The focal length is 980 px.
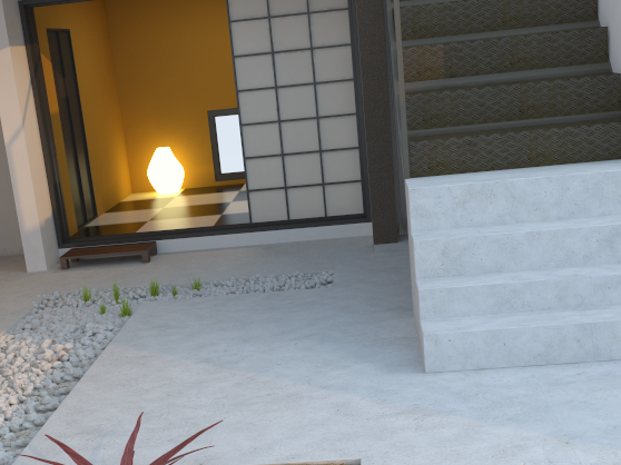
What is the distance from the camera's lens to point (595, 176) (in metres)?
4.73

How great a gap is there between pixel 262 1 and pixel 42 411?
4.11 metres

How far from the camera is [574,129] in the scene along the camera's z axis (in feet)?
16.5

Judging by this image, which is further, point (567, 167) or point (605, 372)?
point (567, 167)

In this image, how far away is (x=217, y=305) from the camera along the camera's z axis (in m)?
5.85

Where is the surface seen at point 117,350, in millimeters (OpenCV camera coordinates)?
(-1014, 621, 5090)

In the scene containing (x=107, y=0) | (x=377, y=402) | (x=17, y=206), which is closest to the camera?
(x=377, y=402)

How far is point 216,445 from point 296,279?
9.32 feet

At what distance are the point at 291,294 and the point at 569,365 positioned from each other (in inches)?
82.8

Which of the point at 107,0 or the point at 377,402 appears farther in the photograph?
the point at 107,0

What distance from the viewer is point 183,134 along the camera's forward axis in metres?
10.6

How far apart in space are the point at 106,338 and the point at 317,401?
1888 millimetres

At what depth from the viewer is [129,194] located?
10.6 metres

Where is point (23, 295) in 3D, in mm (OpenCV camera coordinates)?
(-2030, 443, 6873)

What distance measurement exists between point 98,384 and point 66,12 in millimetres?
5210

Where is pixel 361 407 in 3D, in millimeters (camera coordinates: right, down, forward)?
(207, 715, 3974)

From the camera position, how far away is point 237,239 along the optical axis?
311 inches

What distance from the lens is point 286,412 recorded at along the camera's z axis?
4.00 metres

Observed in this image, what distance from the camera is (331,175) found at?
7.88m

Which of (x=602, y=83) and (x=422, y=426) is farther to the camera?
(x=602, y=83)

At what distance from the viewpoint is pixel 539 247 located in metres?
4.60

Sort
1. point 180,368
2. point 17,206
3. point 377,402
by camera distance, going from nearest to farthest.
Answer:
point 377,402 → point 180,368 → point 17,206

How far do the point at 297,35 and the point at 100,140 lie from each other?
281 cm
